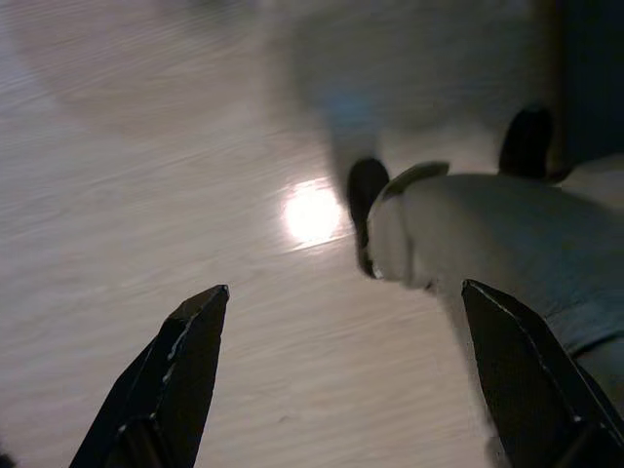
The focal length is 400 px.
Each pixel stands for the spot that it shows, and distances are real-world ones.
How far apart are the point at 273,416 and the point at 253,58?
60.8 centimetres

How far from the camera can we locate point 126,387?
71 mm

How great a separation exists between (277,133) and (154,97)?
0.589 ft

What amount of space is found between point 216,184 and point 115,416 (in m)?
0.55

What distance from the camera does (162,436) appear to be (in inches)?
2.69

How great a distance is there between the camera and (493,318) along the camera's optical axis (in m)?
0.10

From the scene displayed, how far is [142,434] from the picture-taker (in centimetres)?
6.5

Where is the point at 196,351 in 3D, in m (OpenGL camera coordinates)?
(-0.026, -0.026, -0.086)

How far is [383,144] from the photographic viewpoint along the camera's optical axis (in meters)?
0.59

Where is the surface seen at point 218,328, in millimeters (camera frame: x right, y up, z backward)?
(-26, -26, -106)

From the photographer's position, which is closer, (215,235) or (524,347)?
(524,347)

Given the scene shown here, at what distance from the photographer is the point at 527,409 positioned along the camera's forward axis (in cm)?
7.8

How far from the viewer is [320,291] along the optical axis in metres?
0.66

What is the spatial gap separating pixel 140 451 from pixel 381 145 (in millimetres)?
568

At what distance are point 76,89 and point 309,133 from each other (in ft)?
1.09

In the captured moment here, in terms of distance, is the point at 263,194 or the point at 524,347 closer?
the point at 524,347

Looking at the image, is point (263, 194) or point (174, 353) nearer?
point (174, 353)

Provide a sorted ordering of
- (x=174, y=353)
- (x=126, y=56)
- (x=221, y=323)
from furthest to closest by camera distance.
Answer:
1. (x=126, y=56)
2. (x=221, y=323)
3. (x=174, y=353)

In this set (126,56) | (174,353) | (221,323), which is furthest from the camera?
(126,56)

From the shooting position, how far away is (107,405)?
0.224 ft

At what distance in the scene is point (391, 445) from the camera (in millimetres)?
773

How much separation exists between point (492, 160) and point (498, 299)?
0.57 meters

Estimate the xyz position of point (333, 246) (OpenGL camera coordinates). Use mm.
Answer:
(31, -22, -635)
